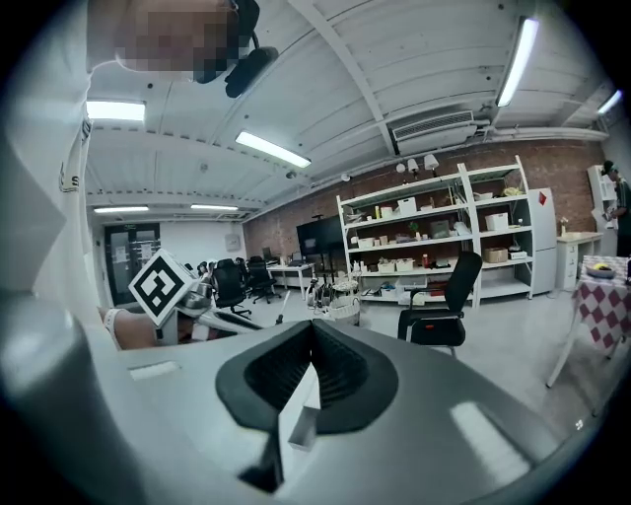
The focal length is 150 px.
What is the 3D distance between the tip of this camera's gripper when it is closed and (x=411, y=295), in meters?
1.588

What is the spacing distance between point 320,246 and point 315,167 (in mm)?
1767

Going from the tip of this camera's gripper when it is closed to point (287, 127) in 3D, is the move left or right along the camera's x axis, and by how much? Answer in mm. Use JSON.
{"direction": "left", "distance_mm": 352}

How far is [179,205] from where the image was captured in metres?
3.339

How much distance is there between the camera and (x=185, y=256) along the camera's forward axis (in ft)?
13.428

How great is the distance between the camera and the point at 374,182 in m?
2.779

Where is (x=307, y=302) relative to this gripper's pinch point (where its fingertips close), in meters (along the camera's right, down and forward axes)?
(-0.100, 1.104, 2.879)

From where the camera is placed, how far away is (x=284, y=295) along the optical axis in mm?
3824

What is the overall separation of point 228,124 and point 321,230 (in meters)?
2.463

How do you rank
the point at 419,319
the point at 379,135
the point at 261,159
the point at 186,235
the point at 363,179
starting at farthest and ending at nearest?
the point at 186,235 > the point at 363,179 > the point at 261,159 > the point at 379,135 > the point at 419,319

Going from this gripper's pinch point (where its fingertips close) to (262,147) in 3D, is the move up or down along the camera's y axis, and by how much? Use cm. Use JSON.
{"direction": "up", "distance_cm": 135.0}

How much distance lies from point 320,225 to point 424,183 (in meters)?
2.047

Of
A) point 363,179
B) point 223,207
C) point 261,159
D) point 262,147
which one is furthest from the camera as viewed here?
point 223,207

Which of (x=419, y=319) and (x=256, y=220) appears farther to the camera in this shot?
(x=256, y=220)

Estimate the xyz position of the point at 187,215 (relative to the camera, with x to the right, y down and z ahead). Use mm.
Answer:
(-4025, -1021, 3918)

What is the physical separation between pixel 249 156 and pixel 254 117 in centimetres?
87.1

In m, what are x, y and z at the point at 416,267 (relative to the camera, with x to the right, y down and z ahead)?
(1.685, 0.335, 2.094)

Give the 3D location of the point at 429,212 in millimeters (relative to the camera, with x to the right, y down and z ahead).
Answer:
(1674, -493, 1767)

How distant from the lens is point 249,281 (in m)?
3.754

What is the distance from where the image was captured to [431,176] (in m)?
2.085

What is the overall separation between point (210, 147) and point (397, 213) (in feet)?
10.148

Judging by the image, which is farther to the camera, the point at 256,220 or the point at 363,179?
the point at 256,220

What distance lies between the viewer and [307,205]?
3796mm

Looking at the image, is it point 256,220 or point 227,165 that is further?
point 256,220

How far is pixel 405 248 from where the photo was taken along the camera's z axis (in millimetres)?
2442

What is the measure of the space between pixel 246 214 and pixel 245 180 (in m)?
2.432

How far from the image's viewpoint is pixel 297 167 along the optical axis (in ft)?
9.707
